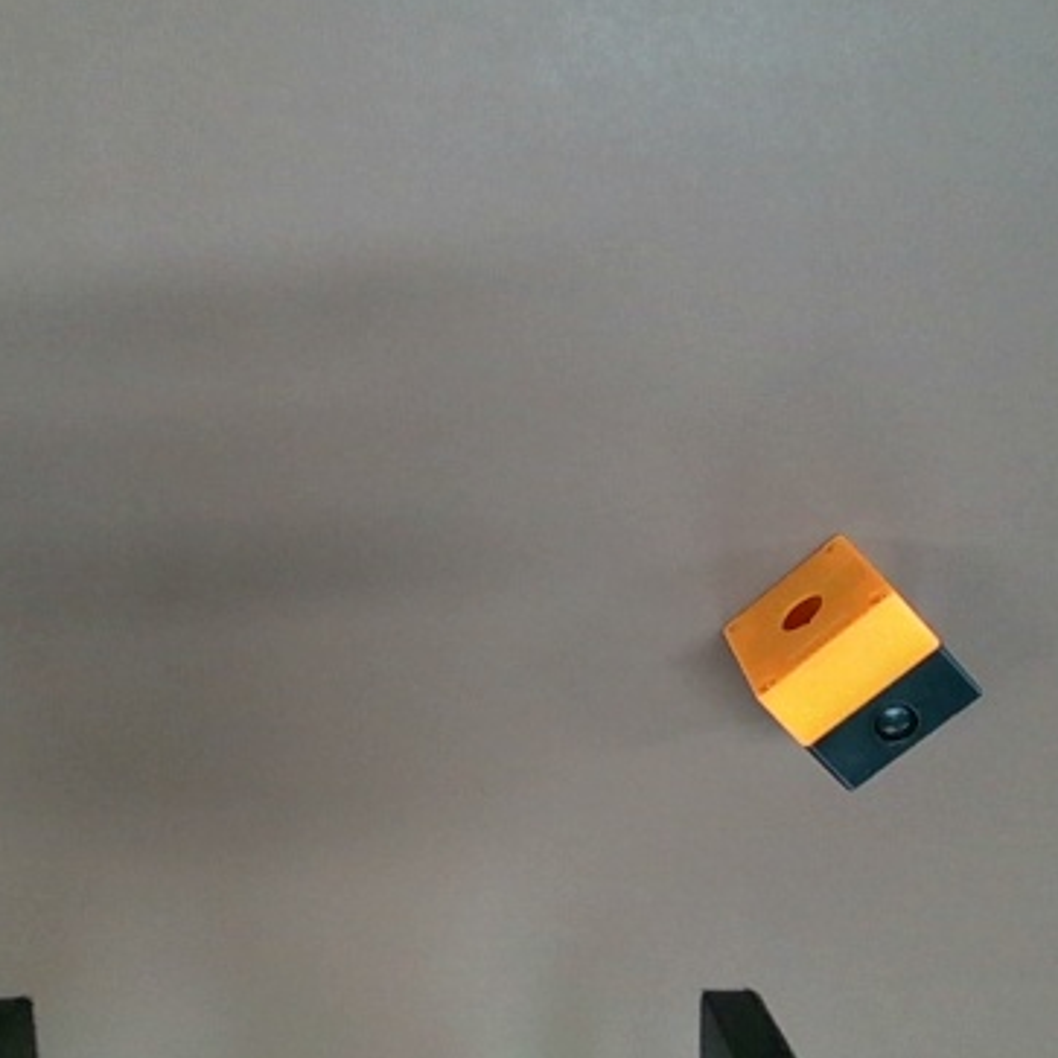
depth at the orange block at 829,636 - 463 mm
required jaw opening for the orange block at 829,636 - 68 mm
